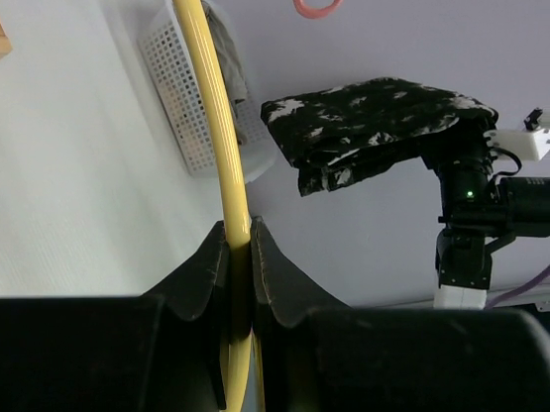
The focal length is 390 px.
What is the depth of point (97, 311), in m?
0.034
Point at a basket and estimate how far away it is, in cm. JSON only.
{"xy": [164, 47], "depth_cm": 65.1}
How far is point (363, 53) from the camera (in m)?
0.770
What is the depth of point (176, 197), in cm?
66.8
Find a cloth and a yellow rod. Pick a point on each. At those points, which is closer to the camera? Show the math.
Cloth: pixel (344, 135), depth ~ 55.5 cm
Yellow rod: pixel (194, 19), depth ~ 9.7 cm
Depths: 9.7 < 55.5
Answer: yellow rod
